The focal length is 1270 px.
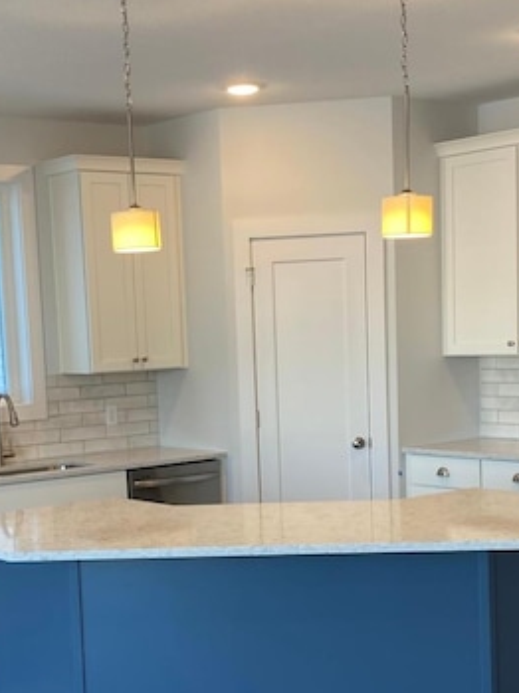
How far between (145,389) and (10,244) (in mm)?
1126

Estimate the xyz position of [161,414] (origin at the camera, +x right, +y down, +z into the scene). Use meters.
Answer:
(-0.55, 0.39, 7.09)

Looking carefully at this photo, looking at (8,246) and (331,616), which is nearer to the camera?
(331,616)

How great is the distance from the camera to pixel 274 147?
649 centimetres

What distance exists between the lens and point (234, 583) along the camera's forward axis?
402 centimetres

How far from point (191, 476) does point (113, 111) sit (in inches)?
74.5

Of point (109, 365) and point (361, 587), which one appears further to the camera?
point (109, 365)

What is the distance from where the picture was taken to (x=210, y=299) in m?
6.62

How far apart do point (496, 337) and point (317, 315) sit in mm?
894

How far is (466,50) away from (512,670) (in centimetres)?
265

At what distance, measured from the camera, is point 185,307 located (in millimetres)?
6787

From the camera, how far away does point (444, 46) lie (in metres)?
5.27

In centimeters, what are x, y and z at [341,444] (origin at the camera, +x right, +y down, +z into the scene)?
(42, 50, 645)

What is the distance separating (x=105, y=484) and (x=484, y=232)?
2.24m

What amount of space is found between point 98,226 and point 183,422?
119cm

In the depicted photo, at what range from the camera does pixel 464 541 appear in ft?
11.9

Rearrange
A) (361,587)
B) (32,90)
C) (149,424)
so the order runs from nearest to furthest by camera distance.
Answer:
(361,587), (32,90), (149,424)

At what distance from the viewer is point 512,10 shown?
470cm

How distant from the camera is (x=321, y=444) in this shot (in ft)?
21.2

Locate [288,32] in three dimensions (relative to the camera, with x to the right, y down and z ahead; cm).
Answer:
(10, -116, 486)

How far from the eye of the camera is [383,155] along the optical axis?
6.33 meters

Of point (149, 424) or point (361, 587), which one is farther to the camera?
point (149, 424)

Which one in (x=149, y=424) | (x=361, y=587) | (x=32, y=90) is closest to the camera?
(x=361, y=587)
